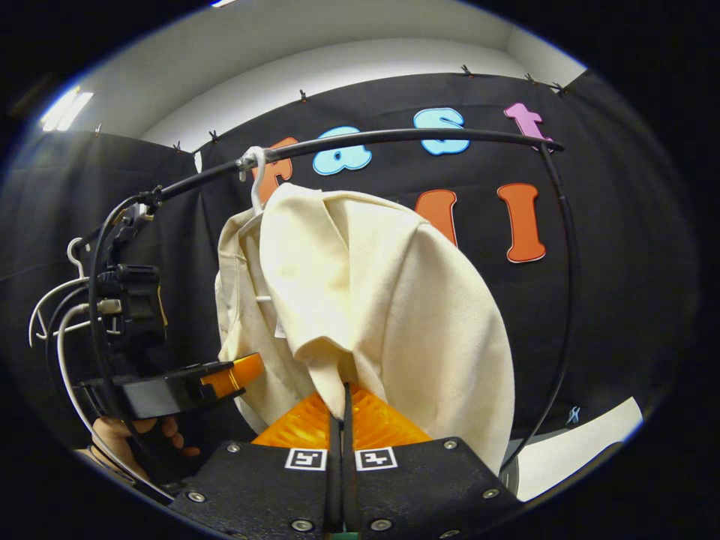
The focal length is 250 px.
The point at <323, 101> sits 83.0cm from the camera.
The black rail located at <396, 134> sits 23.1cm from the camera.
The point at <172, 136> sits 81.3cm from the camera.
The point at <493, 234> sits 69.2cm from the camera.
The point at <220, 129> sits 96.8cm from the camera.
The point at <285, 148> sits 23.0cm from the camera.
